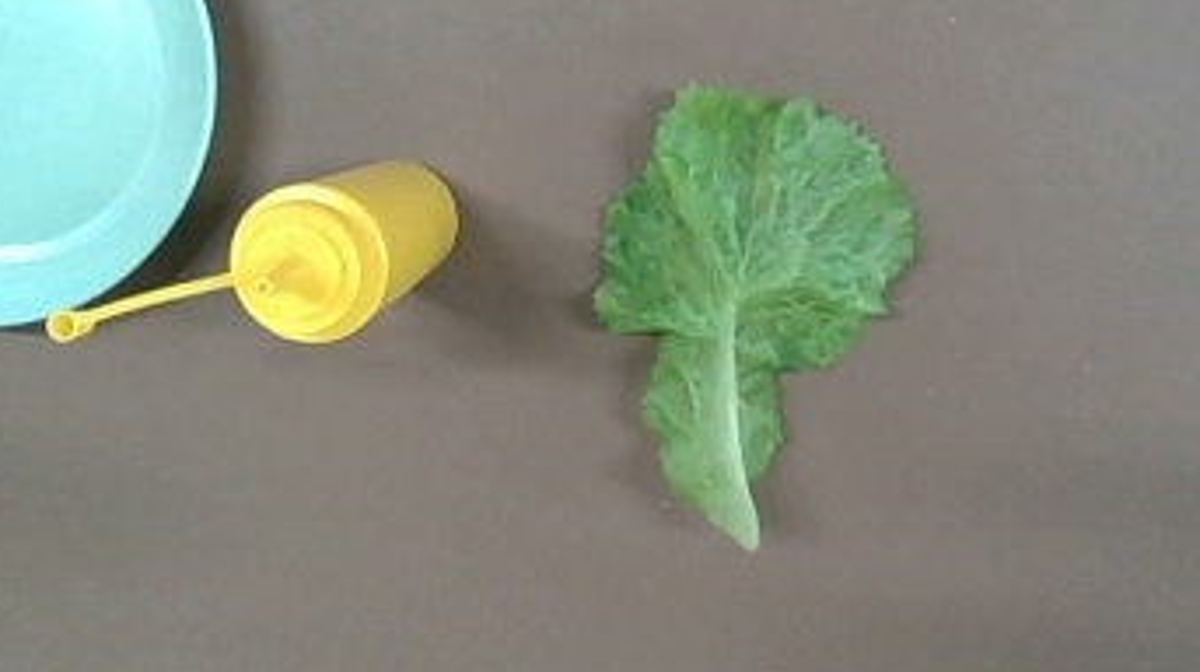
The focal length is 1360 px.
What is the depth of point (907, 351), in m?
0.540
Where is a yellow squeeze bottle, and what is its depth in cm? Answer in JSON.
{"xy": [323, 253], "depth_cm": 38.8}
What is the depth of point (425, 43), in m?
0.528
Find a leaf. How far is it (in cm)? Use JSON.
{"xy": [760, 236], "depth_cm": 51.5}
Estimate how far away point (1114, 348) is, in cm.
53.5
